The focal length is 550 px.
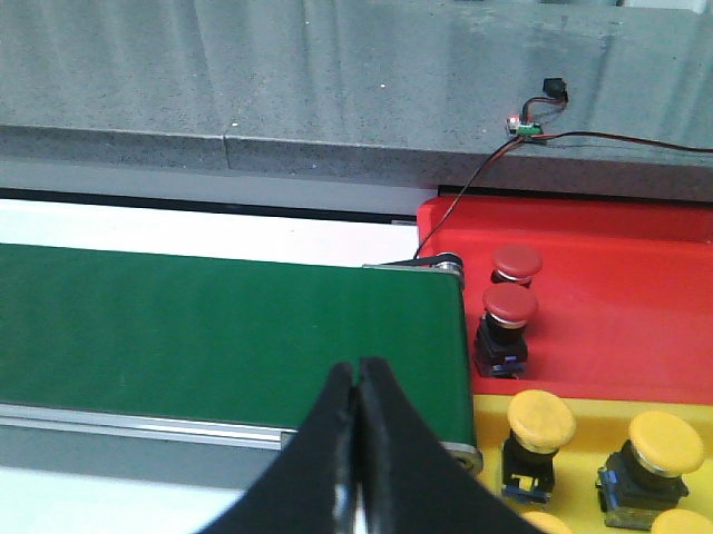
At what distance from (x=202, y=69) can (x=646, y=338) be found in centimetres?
58.1

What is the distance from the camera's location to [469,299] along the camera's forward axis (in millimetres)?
499

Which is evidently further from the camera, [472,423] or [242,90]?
[242,90]

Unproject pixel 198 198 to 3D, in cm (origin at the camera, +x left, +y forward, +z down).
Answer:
(17.3, 61.6, -6.2)

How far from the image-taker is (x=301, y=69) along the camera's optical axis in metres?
0.702

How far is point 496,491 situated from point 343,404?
0.305m

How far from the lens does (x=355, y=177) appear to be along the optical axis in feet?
1.841

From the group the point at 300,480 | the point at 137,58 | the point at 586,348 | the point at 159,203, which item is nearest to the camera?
the point at 300,480

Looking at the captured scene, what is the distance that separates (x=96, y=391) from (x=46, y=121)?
0.363 m

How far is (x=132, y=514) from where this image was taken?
0.343 meters

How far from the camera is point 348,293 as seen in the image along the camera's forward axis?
0.405 metres

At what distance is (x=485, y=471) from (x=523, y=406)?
2.96 inches

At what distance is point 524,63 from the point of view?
2.403ft

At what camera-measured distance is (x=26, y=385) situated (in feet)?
1.100

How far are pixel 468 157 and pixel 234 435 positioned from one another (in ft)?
1.125

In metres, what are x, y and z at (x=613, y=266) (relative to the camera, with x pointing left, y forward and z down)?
(-0.254, 0.539, 0.012)

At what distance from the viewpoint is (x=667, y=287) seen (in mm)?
516

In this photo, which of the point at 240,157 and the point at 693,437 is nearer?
the point at 693,437

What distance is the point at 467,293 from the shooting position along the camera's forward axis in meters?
0.507

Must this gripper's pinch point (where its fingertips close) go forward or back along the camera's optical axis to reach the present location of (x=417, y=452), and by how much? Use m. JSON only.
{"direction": "back", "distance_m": 0.039}

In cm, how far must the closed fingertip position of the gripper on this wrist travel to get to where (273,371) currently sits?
24.0

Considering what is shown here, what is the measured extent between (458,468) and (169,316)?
1.120ft

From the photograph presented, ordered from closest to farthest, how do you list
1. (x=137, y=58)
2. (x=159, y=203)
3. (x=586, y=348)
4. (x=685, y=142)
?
(x=586, y=348) → (x=685, y=142) → (x=159, y=203) → (x=137, y=58)

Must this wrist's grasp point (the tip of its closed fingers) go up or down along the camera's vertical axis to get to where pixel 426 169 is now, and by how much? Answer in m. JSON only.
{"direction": "up", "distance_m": 0.116}

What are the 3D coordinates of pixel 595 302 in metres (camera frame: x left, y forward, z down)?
(-0.220, 0.500, 0.044)

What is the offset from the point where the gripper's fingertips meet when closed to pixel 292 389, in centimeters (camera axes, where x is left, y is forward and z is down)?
(4.0, 21.8, 5.1)

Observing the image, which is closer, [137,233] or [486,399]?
[486,399]
